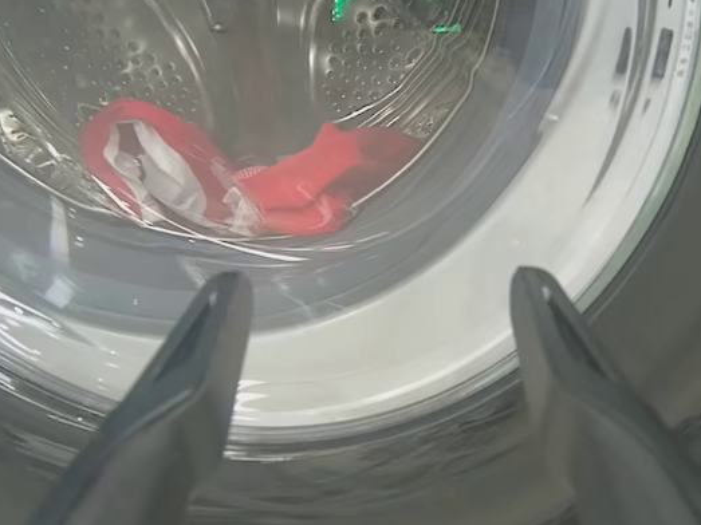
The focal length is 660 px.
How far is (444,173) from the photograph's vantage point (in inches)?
12.75

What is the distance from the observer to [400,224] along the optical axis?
1.092 ft

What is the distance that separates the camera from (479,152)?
311 mm

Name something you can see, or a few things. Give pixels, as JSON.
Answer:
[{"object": "clear bulging window", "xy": [190, 51]}]

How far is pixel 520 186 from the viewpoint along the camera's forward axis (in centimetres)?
32.6

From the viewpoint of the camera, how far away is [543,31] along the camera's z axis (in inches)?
11.18

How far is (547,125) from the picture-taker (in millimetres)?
311
